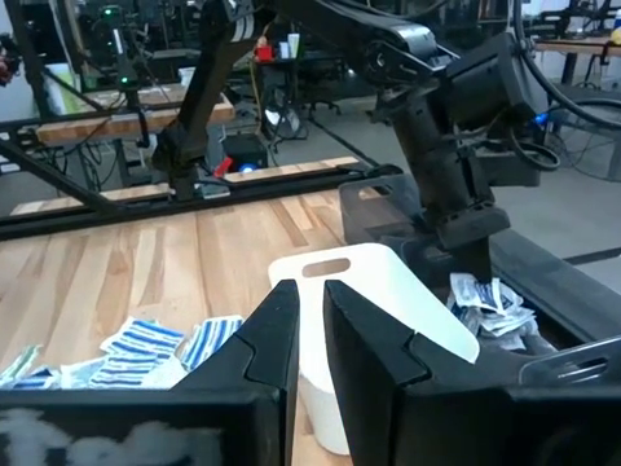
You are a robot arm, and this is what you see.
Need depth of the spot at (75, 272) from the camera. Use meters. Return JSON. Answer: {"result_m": 0.600}
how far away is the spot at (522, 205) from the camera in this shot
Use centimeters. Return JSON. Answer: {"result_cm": 274.7}
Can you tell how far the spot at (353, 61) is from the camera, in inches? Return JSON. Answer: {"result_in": 16.8}
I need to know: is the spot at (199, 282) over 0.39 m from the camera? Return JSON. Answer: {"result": true}
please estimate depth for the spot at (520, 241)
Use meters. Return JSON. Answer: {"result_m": 0.480}
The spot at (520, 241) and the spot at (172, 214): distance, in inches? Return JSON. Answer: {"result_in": 22.6}
